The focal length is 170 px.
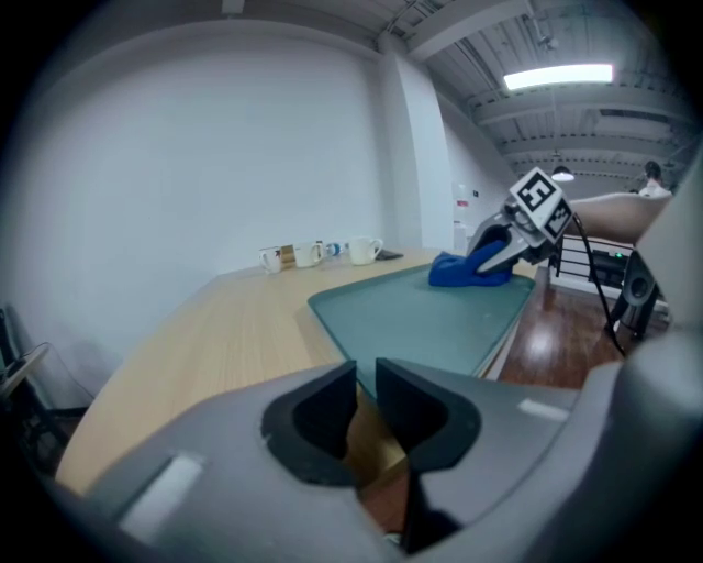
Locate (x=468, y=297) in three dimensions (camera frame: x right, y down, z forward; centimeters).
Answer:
(17.7, 2.9, 22.9)

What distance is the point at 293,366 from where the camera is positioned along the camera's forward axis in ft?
0.462

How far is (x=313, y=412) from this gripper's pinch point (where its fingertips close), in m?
0.056

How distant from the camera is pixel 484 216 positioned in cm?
211.7

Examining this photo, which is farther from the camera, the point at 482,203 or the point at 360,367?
the point at 482,203

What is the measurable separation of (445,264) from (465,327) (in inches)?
5.38

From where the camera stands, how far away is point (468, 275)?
0.814ft

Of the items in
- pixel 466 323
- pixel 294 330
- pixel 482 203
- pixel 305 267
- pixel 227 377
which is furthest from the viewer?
pixel 482 203

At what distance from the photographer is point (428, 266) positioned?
1.328ft

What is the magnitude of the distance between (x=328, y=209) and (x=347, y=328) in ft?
2.991

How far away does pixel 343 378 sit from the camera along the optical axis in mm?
87

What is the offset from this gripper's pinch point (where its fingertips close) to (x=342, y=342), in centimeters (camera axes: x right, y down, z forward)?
(-2.2, 1.4, 5.8)

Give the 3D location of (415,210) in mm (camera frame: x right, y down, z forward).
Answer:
(405, -460, 1030)

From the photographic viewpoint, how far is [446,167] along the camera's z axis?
1071 mm

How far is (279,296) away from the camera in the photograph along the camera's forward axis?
13.00 inches

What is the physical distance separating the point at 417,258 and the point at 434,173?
917mm

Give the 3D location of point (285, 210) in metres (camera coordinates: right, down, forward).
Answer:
(-0.390, -0.379, 0.836)

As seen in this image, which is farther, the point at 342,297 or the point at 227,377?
the point at 342,297

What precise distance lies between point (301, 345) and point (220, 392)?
0.309ft

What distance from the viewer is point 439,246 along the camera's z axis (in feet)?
3.736

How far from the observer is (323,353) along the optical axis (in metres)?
0.158

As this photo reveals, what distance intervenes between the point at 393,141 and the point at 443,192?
21.30 inches

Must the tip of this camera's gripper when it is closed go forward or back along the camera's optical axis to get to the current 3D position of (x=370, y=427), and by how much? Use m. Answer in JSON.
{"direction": "back", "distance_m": 0.025}

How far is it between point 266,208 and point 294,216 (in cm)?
16.2

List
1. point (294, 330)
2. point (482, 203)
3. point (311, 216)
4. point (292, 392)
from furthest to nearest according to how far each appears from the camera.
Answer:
1. point (482, 203)
2. point (311, 216)
3. point (294, 330)
4. point (292, 392)

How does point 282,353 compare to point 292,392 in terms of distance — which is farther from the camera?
point 282,353

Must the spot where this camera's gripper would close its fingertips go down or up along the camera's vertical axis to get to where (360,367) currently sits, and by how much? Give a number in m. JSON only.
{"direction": "down", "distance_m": 0.026}
